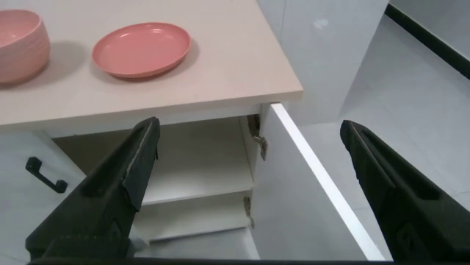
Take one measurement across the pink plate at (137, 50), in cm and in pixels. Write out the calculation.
Actual span ≈ 16.7 cm
Opposite edges: (92, 57), (190, 43)
Span in pixels = √((190 - 92)² + (57 - 43)²) = 99 px
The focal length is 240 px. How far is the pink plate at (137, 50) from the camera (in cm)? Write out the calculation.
Distance from the camera = focal length × actual span / span in pixels = 240 × 16.7 / 99 = 40.5 cm
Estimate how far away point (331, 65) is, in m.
1.149
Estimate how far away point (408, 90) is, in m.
1.458
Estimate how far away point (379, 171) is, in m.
0.089
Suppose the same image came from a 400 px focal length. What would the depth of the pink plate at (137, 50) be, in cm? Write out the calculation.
Distance from the camera = focal length × actual span / span in pixels = 400 × 16.7 / 99 = 67.5 cm
